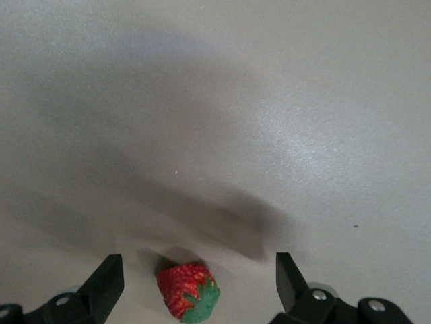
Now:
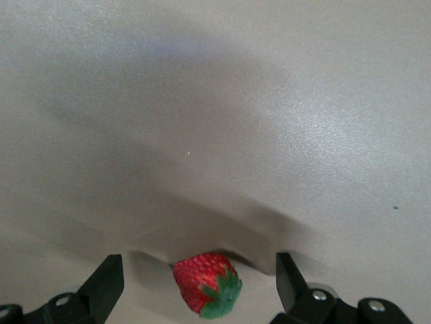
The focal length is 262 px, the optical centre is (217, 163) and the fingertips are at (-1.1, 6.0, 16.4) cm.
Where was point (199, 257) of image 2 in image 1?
[182, 267]
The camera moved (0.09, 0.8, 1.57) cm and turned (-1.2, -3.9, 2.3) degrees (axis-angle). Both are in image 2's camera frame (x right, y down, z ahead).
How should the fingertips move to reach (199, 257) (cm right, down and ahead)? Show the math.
Same point in image 1: (182, 267)
Lens distortion: small
Without the rotation = (182, 267) rotated by (1.2, 3.9, -2.3) degrees = (204, 261)
Disparity in x = 204 - 199 = 5 px, too small to triangulate
Depth ~ 14.0 cm
Right of the camera = (x - centre x) * depth / focal length = (199 - 217) * 14.0 / 262 = -1.0 cm
Down from the camera = (y - centre y) * depth / focal length = (257 - 163) * 14.0 / 262 = 5.0 cm
From the fingertips = (right, down, depth) - fingertips = (-1.0, 5.0, 14.0) - (-1.1, 6.0, 16.4) = (0.1, -1.0, -2.4) cm
Would closing now pinch that exact spot? maybe
